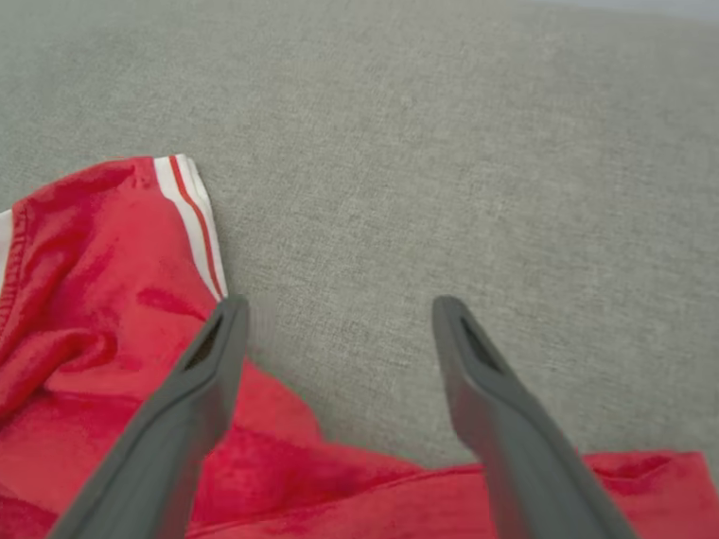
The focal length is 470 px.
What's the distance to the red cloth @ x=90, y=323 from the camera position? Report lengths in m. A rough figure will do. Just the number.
0.19
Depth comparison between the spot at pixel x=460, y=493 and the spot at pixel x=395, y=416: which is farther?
spot at pixel x=395, y=416
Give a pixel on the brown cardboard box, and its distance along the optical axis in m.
Can't see any brown cardboard box.
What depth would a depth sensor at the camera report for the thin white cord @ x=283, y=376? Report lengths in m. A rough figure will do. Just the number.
Thin white cord not visible.
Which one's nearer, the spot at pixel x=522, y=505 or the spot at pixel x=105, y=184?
spot at pixel x=522, y=505
